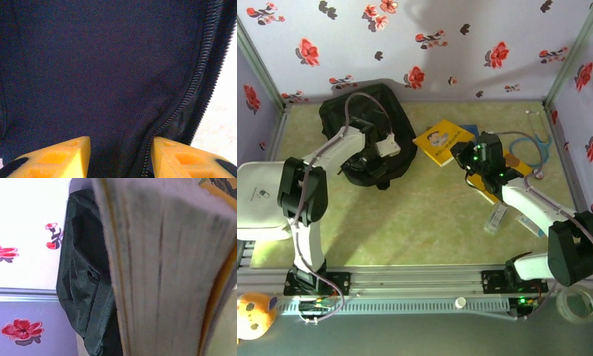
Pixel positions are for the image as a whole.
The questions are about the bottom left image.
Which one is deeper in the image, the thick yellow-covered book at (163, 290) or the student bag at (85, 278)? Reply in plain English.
Checking the student bag at (85, 278) against the thick yellow-covered book at (163, 290), the farther from the camera turns out to be the student bag.
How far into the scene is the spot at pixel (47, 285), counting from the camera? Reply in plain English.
The spot at pixel (47, 285) appears at a camera distance of 844mm.
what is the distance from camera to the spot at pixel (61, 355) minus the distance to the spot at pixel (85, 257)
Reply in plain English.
Along the depth axis, the spot at pixel (61, 355) lies beyond the spot at pixel (85, 257) by 373mm.
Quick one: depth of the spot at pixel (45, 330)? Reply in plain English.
The estimated depth of the spot at pixel (45, 330) from the camera is 826mm.
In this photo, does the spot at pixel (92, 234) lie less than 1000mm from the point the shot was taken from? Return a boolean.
true
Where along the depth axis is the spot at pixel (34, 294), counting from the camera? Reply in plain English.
Relative to the camera, the spot at pixel (34, 294) sits at a depth of 859mm.
